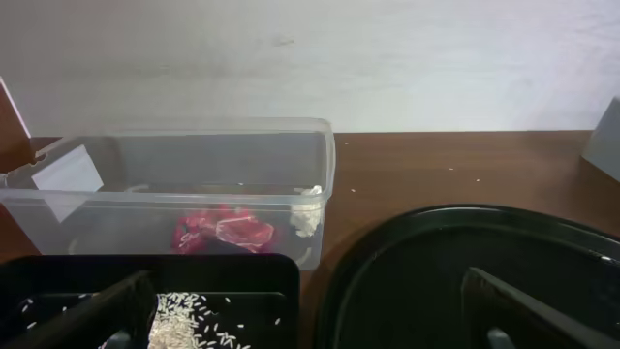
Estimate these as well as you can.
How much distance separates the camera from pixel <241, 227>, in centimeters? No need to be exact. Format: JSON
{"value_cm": 28}

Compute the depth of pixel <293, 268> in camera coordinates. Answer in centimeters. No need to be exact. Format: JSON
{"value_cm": 27}

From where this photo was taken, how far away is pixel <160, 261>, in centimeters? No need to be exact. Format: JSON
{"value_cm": 28}

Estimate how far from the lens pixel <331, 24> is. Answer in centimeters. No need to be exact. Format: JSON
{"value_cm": 52}

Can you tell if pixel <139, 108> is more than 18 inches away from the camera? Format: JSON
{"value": true}

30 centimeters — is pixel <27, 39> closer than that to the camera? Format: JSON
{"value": false}

